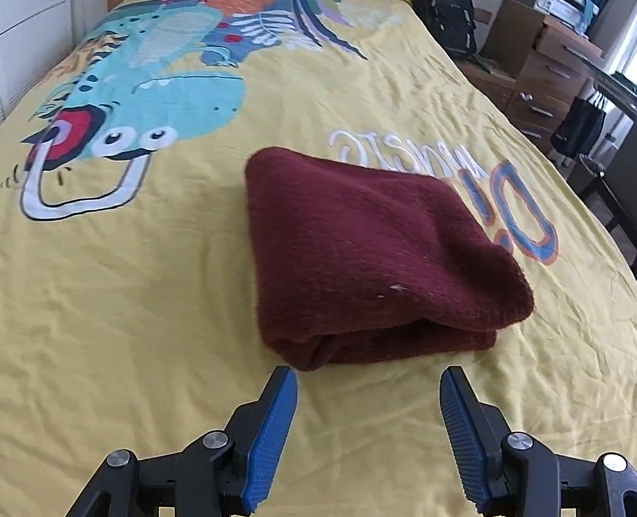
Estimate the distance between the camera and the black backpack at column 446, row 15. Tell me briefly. Its depth is about 120.3 cm.
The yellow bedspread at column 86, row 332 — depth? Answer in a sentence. The camera is 28.7 cm from the yellow bedspread at column 86, row 332.
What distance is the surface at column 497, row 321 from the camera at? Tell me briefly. Around 26.3 cm.
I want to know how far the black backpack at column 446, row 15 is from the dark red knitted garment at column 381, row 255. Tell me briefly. About 154.9 cm apart.
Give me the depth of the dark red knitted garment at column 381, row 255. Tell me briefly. About 27.2 cm from the camera.
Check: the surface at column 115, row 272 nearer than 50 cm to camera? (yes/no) Yes.
